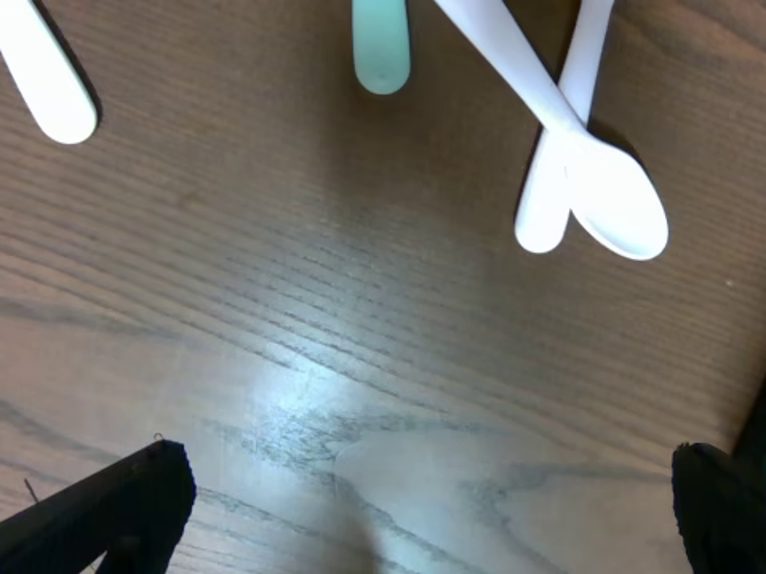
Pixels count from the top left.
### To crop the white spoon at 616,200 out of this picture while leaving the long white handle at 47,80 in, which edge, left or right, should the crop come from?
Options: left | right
right

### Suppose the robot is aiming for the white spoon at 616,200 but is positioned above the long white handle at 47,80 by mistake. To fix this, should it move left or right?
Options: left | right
right

